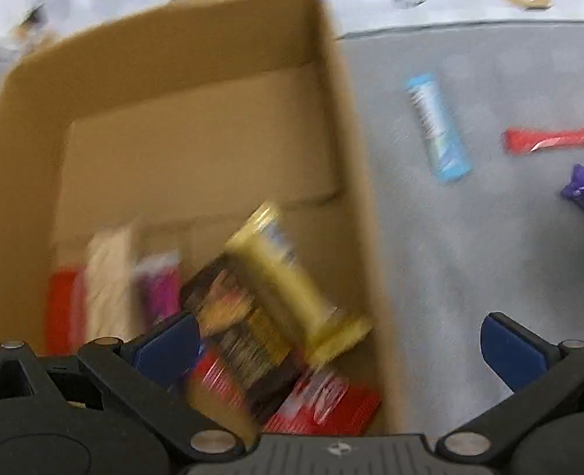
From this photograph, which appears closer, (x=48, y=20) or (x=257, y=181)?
(x=257, y=181)

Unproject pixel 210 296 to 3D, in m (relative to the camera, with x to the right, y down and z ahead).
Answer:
(-0.057, 0.041, 0.296)

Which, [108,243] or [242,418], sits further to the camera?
[108,243]

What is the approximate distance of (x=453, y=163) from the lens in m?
0.34

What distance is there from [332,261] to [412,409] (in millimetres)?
125

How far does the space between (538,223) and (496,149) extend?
7.4 centimetres

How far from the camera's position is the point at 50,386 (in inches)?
2.95

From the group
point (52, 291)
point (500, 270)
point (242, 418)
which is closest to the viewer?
point (242, 418)

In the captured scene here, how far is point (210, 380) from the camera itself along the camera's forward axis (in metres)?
0.29

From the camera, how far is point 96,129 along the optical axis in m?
0.39

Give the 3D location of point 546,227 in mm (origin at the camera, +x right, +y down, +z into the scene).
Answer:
(204, -5, 305)

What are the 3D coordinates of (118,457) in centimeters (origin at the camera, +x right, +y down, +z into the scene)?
(-2.7, 3.4, 5.6)

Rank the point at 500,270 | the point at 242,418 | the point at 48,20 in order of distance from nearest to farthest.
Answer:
the point at 242,418 → the point at 500,270 → the point at 48,20

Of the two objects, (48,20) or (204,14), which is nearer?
(204,14)

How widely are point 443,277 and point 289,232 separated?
4.79 inches

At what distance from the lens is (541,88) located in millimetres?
340

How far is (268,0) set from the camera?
287 millimetres

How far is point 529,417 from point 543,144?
33.4cm

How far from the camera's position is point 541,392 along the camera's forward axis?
0.07 metres

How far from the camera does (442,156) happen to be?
34.2 cm

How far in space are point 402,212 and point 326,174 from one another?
0.07 m

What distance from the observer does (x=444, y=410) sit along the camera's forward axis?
0.933ft

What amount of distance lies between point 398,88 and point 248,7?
0.16 m
